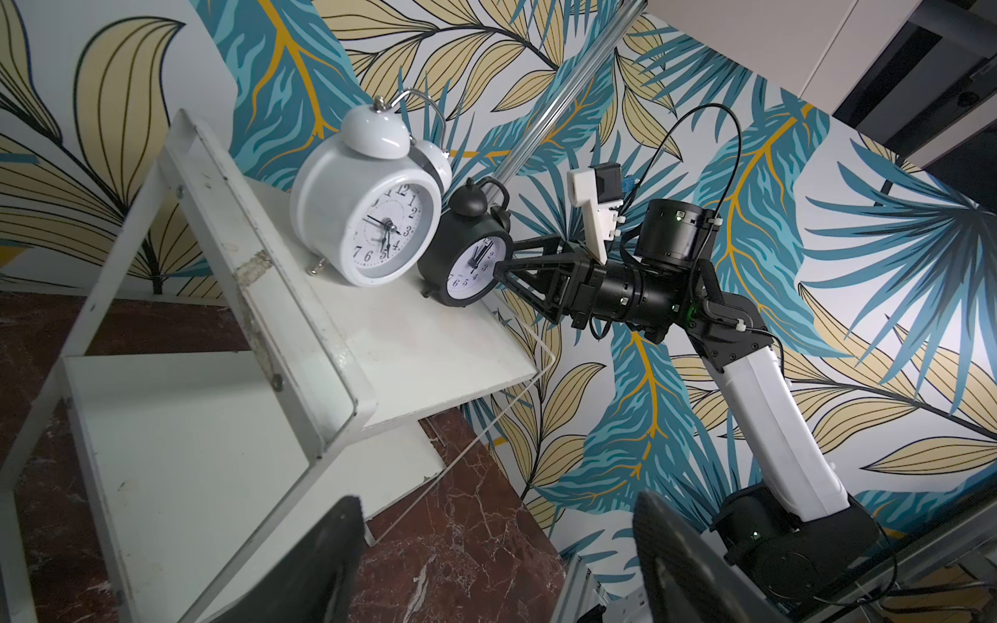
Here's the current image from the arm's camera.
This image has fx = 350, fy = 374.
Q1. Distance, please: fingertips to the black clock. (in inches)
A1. 9.2in

